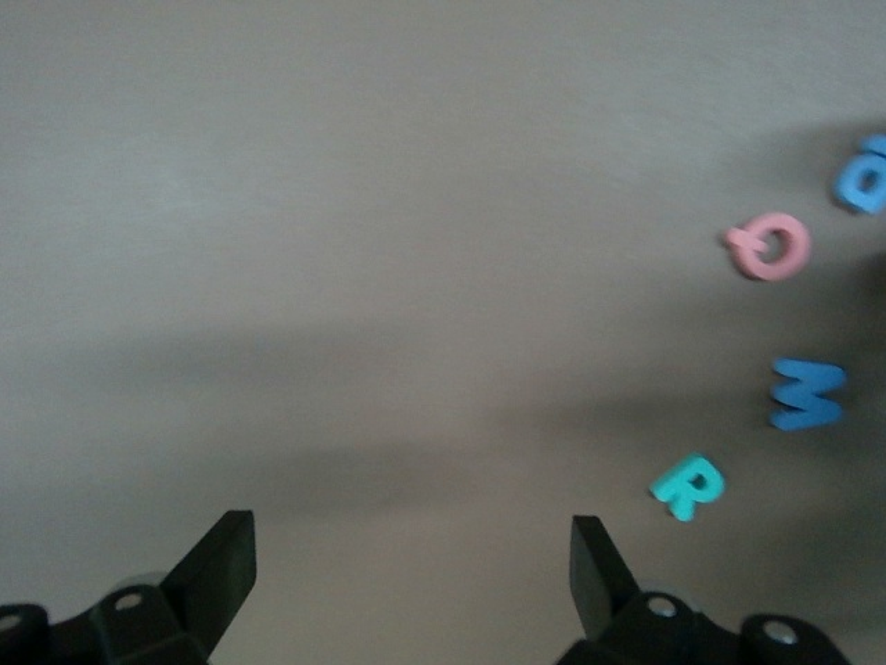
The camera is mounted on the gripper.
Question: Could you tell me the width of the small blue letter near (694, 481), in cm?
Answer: 3.2

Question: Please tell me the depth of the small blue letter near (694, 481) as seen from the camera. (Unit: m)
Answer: 0.298

